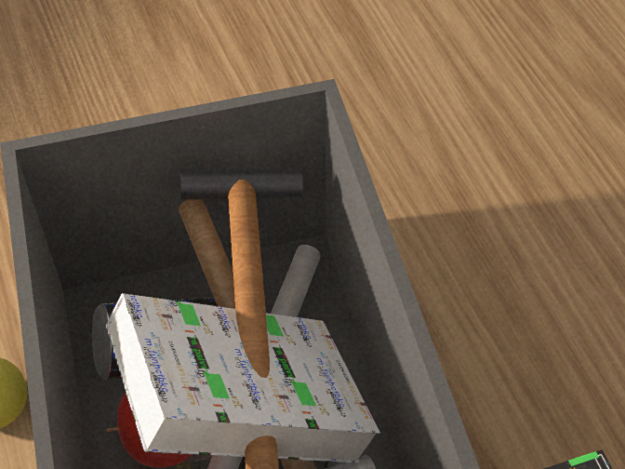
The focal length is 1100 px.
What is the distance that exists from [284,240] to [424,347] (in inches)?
13.87

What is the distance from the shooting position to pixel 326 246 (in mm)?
1151

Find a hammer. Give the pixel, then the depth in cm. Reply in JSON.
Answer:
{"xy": [247, 263], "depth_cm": 93.2}

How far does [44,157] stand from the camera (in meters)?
0.964

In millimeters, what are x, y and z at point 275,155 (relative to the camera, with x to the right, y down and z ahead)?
(-35, -74, 1040)

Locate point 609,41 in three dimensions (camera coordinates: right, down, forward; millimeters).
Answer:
(360, -234, 1333)

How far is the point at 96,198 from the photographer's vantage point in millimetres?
1024

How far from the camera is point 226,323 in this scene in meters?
0.897

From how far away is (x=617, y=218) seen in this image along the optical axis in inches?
46.19

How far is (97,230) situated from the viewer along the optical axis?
1.061 m

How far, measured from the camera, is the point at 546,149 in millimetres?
1232

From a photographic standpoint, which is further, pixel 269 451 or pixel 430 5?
pixel 430 5

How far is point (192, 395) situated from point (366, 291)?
0.784 ft

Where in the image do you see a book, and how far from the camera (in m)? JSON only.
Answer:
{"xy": [221, 390], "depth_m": 0.826}

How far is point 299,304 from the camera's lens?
1.059 metres

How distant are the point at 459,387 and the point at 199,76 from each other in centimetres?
50.0

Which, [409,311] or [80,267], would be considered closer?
[409,311]

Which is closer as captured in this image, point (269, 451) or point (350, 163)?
point (269, 451)

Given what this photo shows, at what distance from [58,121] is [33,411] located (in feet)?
1.777
